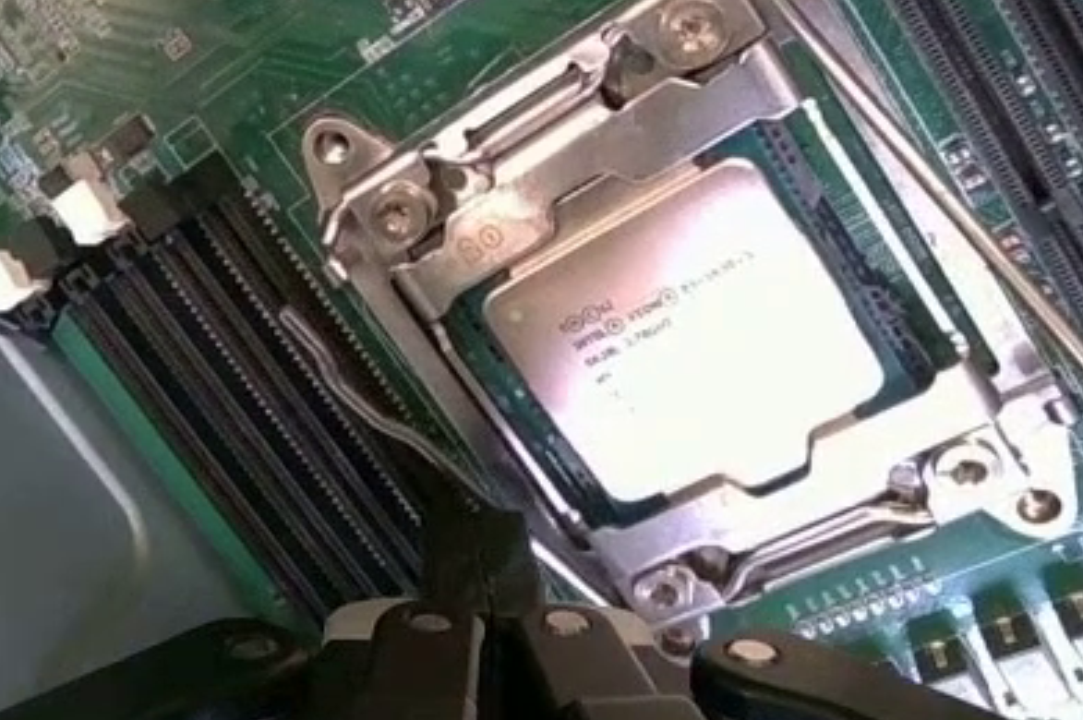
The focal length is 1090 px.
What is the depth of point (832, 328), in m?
0.141
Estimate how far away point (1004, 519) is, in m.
0.149
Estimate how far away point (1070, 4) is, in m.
0.125
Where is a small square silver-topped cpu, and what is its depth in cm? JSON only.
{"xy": [682, 336], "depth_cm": 14.7}
